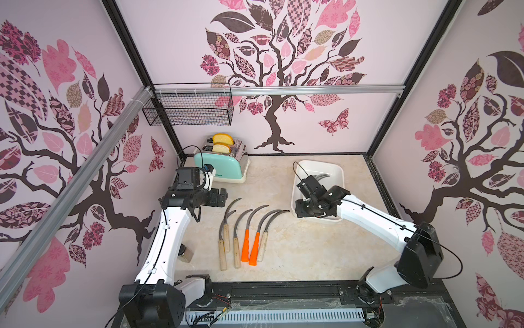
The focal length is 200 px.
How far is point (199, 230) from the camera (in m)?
0.927
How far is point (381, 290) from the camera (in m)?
0.614
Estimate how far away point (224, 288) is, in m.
0.762
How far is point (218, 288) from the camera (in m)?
0.762
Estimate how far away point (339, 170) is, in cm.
107.0
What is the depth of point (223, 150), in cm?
100.2
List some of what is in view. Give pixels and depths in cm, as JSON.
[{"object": "pale bread slice", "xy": [220, 148], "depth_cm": 99.7}, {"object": "wooden handle sickle", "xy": [223, 259], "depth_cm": 83.1}]
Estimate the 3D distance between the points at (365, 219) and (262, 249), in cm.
48.5
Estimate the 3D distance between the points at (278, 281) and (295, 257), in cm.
12.0
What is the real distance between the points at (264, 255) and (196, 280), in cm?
30.6
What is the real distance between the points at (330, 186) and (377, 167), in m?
0.386
